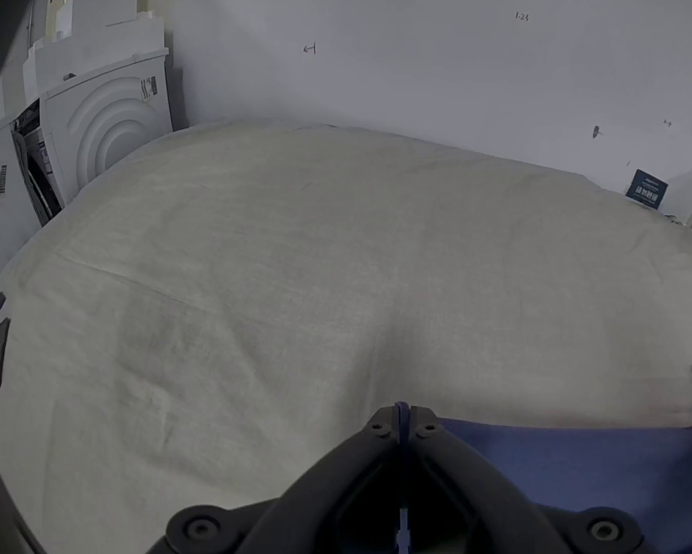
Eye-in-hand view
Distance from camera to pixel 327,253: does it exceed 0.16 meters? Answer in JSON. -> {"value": true}
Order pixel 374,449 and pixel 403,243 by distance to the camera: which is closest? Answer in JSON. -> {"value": "pixel 374,449"}
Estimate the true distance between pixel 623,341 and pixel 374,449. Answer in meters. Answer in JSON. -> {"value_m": 0.397}
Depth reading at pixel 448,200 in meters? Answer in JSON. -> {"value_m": 0.493}
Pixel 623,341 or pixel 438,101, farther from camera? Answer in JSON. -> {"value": "pixel 438,101"}
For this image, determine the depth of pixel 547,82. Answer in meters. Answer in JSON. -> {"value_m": 0.603}
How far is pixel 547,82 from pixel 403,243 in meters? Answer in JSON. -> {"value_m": 0.771}
